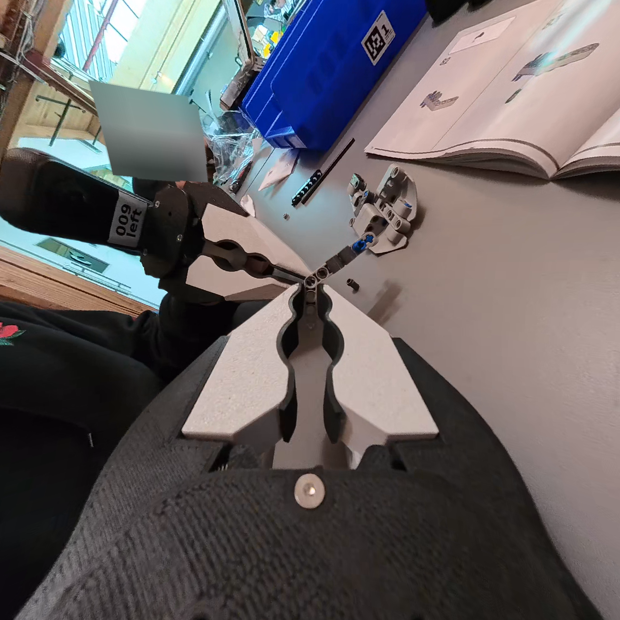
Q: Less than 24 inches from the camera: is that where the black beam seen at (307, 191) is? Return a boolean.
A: true
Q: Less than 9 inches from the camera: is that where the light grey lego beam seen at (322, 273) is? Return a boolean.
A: true
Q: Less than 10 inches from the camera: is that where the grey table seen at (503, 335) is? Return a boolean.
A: true
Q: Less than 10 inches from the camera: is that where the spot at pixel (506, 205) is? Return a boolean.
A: true
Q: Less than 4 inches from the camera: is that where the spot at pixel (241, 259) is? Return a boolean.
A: false
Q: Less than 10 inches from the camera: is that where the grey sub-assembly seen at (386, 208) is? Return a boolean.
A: true
